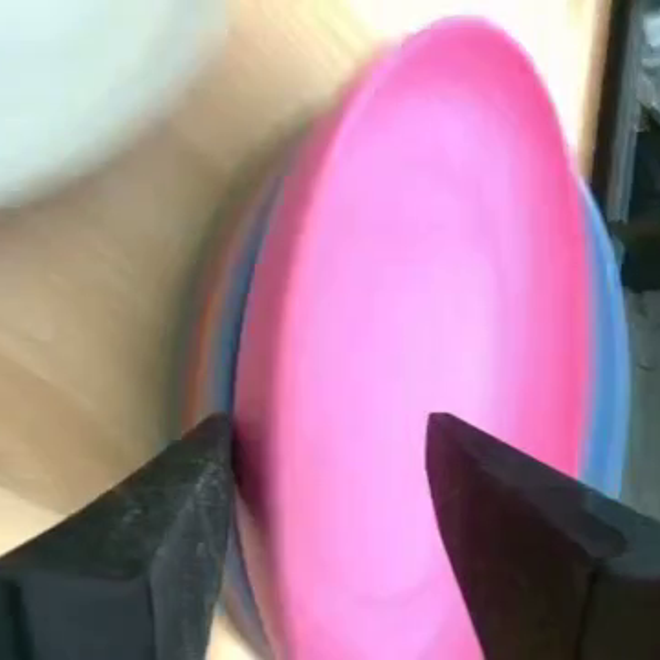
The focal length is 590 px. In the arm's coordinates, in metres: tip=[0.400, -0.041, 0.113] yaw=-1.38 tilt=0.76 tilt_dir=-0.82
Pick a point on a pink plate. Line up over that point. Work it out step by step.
Pink plate: at (420, 296)
Going straight down, the gripper lands at: (144, 398)
Error right in the image ≈ 0.094 m
Error up in the image ≈ 0.034 m
Image right, in the arm's axes = (cos(yaw), sin(yaw)) = (cos(-1.38), sin(-1.38)) = (0.190, -0.982)
Image up, in the arm's axes = (-sin(yaw), cos(yaw)) = (0.982, 0.190)
Move = error right × image right + error up × image up = 0.094 × (0.190, -0.982) + 0.034 × (0.982, 0.190) = (0.051, -0.086) m
New position = tip + move = (0.400, -0.041) + (0.051, -0.086) = (0.451, -0.127) m
Distance to move = √(0.051² + (-0.086)²) = 0.100 m
Already lined up (within 0.02 m)? 0.100 ≥ 0.02, so no
